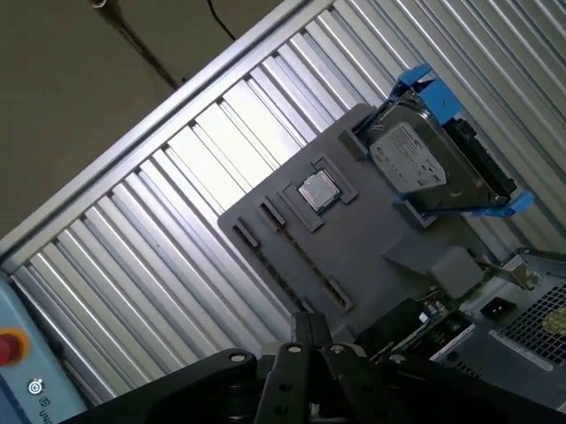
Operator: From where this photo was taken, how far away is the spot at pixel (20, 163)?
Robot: About 43.8 in.
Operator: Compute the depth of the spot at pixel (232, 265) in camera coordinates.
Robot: About 15.1 in.
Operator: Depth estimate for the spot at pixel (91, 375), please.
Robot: About 15.1 in.
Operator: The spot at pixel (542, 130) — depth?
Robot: About 15.1 in.
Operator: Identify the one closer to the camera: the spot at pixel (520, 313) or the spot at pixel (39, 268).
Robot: The spot at pixel (520, 313).
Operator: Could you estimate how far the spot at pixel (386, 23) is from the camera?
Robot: About 15.0 in.
